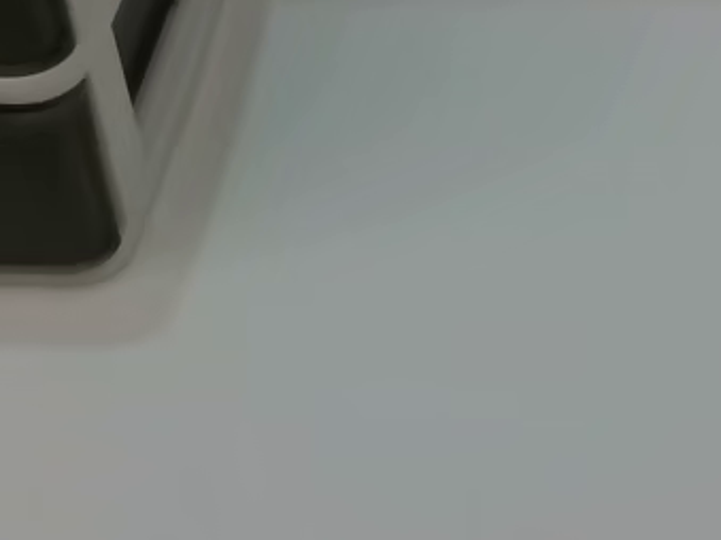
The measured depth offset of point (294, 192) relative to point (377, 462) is 101 mm.
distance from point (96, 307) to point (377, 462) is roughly 135 mm
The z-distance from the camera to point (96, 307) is 508 mm.
